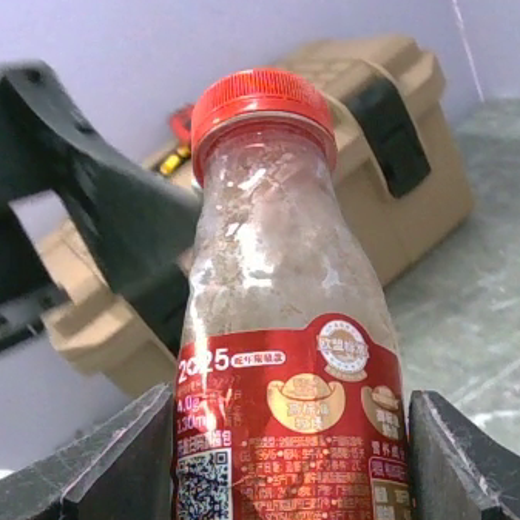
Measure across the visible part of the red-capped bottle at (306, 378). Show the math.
Real size ≈ 4.6 cm
Edges: (176, 391), (398, 369)
Size in the image = √((398 − 176)² + (391 − 369)²) = 223 px
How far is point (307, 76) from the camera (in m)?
0.663
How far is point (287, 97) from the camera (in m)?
0.172
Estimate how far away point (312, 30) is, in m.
0.822
